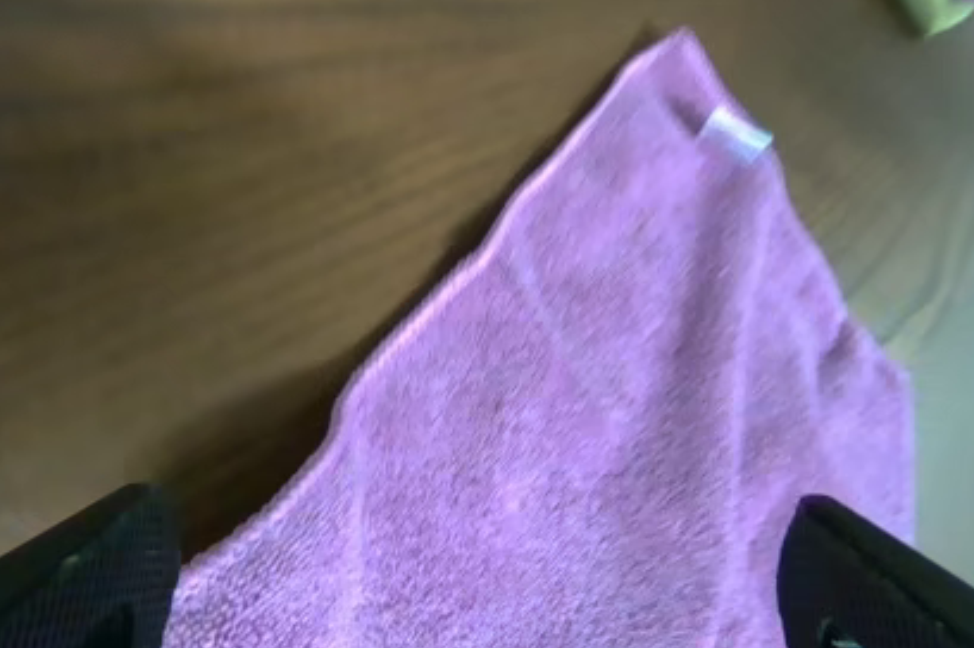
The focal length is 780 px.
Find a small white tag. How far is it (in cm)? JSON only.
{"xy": [729, 127], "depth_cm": 27.2}
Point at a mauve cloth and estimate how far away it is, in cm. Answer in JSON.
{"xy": [634, 384], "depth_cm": 22.8}
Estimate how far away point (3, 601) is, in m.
0.064
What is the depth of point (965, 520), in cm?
35.1
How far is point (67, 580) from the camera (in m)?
0.072
